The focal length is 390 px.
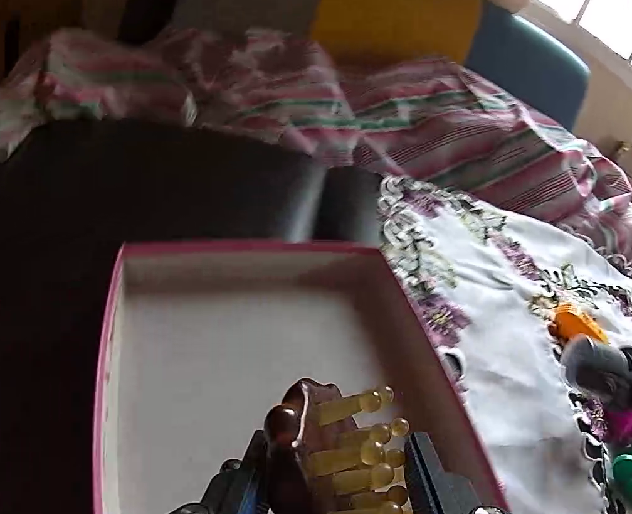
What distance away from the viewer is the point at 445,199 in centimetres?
47.2

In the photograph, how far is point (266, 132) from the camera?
54.3cm

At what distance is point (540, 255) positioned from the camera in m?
0.46

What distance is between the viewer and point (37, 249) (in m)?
0.26

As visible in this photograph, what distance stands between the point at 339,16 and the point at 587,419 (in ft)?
3.10

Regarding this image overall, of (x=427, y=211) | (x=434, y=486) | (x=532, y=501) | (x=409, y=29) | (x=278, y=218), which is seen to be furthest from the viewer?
(x=409, y=29)

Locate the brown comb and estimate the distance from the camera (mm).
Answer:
(305, 484), 90 mm

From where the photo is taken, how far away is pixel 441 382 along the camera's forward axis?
0.692 ft

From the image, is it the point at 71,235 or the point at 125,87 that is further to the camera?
the point at 125,87

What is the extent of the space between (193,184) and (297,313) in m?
0.20

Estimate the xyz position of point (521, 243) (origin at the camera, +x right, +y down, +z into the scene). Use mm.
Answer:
(268, -28, 460)

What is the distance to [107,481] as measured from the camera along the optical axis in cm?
13.8

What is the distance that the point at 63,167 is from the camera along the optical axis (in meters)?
0.36

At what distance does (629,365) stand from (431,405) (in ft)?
0.56

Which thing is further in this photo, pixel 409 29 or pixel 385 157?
pixel 409 29

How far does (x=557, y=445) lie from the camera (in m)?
0.23

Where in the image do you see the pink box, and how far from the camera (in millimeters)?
(242, 339), 236 millimeters

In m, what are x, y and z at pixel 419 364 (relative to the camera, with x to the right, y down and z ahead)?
(0.066, 0.067, 0.230)

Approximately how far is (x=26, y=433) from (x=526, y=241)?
55.8 centimetres
